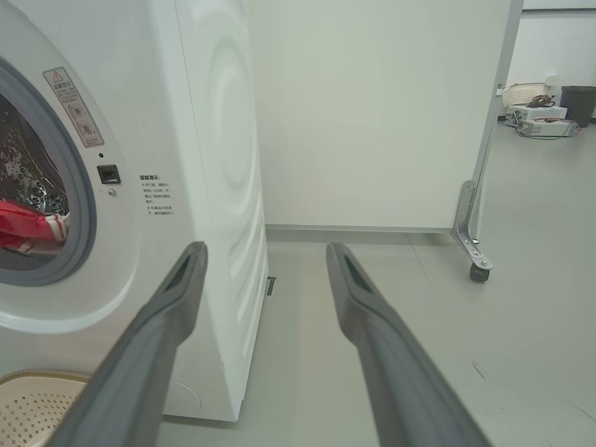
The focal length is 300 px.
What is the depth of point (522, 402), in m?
0.526
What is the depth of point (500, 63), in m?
0.697
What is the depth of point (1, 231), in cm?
36.6
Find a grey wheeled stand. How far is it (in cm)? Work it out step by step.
Position in the image: (482, 266)
Edge pixels: (460, 193), (478, 281)
Size in pixels = sqrt((478 - 460)**2 + (281 - 193)**2) = 90 px
True size ~ 25.8 cm
Depth = focal length * true size / size in pixels = 300 * 25.8 / 90 = 86.0 cm
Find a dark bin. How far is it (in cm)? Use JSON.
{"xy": [579, 97], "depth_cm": 258.0}
